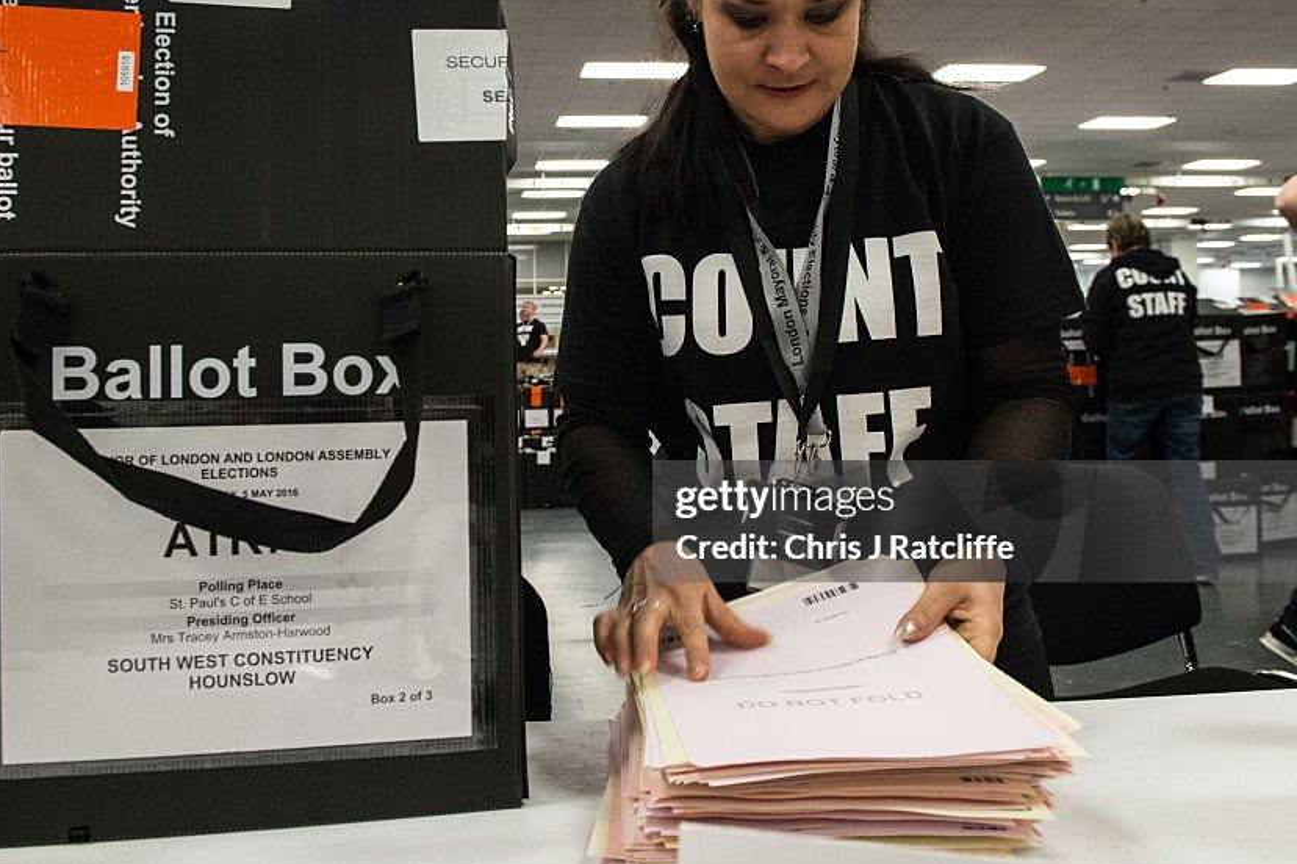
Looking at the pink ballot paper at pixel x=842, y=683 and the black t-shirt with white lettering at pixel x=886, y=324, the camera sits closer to the pink ballot paper.
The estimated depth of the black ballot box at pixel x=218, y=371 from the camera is 78.8 cm.
